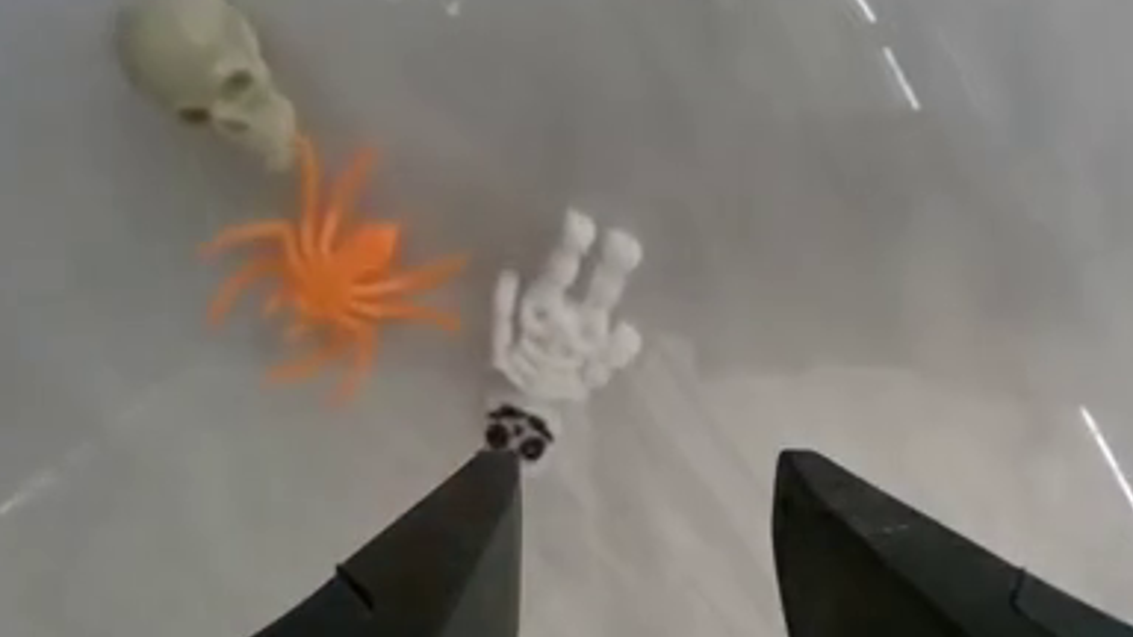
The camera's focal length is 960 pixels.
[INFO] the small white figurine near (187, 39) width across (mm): 15
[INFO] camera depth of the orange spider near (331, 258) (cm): 13
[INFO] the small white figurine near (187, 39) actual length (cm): 3
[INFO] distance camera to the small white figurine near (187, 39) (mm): 123
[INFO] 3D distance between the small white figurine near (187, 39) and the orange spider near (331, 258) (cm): 3
